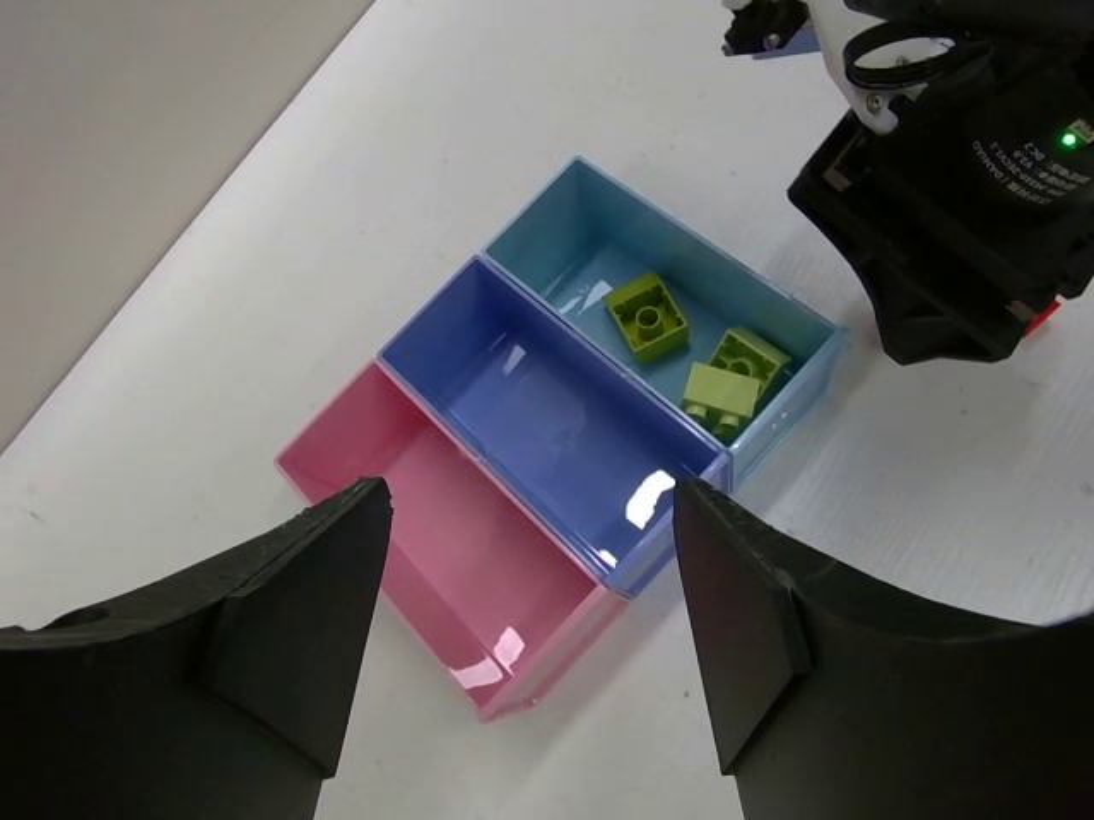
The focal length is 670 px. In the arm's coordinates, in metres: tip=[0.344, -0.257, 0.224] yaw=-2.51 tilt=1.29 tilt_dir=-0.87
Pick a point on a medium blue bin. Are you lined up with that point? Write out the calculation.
Medium blue bin: pixel (587, 238)
Spot straight below the gripper: (650, 605)
Gap right in the picture ≈ -0.019 m
Gap up in the picture ≈ 0.206 m
Picture right, in the arm's axes = (cos(yaw), sin(yaw)) = (cos(-2.51), sin(-2.51)) = (-0.807, -0.590)
Picture up, in the arm's axes = (-sin(yaw), cos(yaw)) = (0.590, -0.807)
Move = gap right × picture right + gap up × picture up = -0.019 × (-0.807, -0.590) + 0.206 × (0.590, -0.807) = (0.137, -0.155) m
Target = tip + move = (0.344, -0.257) + (0.137, -0.155) = (0.481, -0.412) m
Length of the move = √(0.137² + (-0.155)²) = 0.207 m
Lined up (within 0.02 m)? 0.207 ≥ 0.02, so no
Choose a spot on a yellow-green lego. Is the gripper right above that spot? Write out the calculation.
Yellow-green lego: pixel (643, 308)
Spot straight below the gripper: (650, 605)
Gap right in the picture ≈ 0.011 m
Gap up in the picture ≈ 0.152 m
Picture right, in the arm's axes = (cos(yaw), sin(yaw)) = (cos(-2.51), sin(-2.51)) = (-0.807, -0.590)
Picture up, in the arm's axes = (-sin(yaw), cos(yaw)) = (0.590, -0.807)
Move = gap right × picture right + gap up × picture up = 0.011 × (-0.807, -0.590) + 0.152 × (0.590, -0.807) = (0.081, -0.129) m
Target = tip + move = (0.344, -0.257) + (0.081, -0.129) = (0.425, -0.386) m
Length of the move = √(0.081² + (-0.129)²) = 0.152 m
Lined up (within 0.02 m)? 0.152 ≥ 0.02, so no
